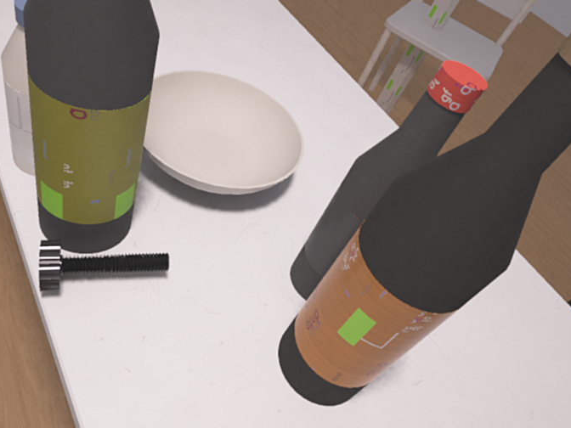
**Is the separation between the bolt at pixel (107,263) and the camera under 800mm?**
yes

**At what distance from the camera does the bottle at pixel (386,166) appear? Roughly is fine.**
319mm

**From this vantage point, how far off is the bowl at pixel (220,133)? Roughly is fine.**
530mm

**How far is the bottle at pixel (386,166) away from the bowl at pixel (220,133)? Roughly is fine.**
263mm

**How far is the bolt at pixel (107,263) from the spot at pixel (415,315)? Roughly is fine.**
230mm

